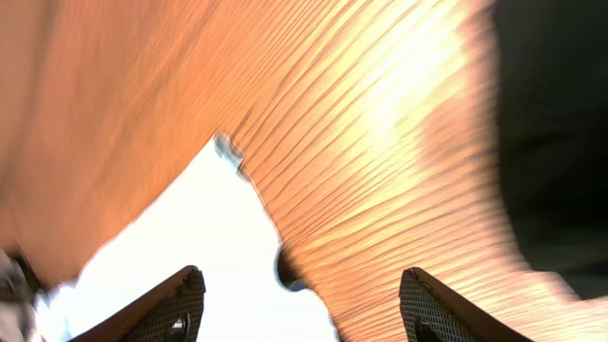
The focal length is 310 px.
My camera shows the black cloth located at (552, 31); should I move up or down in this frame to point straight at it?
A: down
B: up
B
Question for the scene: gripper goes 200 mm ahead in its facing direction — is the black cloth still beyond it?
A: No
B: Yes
A
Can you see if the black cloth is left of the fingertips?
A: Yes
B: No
B
